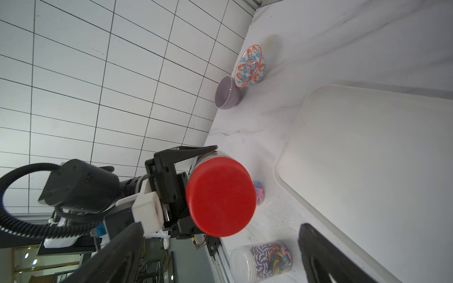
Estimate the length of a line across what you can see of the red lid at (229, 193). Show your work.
Real size ≈ 6.2 cm
Edge pixels: (188, 206), (254, 187)
Size in the image = √((254 − 188)² + (206 − 187)²) = 69 px
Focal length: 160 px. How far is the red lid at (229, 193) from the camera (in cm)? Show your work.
Distance from the camera = focal length × real size / size in the image = 160 × 6.2 / 69 = 14.4 cm
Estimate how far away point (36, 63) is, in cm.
46.6
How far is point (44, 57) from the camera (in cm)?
46.7
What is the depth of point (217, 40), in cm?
63.9
